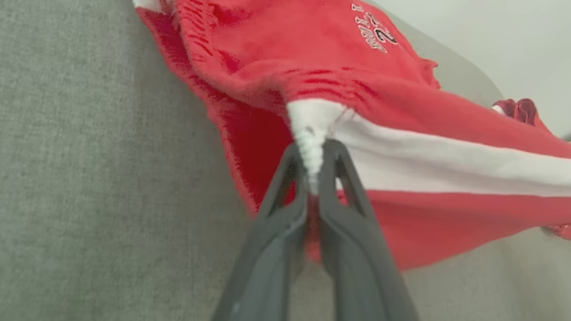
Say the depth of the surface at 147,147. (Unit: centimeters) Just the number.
18.5

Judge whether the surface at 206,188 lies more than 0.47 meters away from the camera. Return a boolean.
False

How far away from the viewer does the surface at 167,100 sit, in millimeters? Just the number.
203

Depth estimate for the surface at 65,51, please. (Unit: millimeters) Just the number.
181

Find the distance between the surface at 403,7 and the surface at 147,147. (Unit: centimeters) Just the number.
66.0

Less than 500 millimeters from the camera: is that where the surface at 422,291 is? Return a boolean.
True

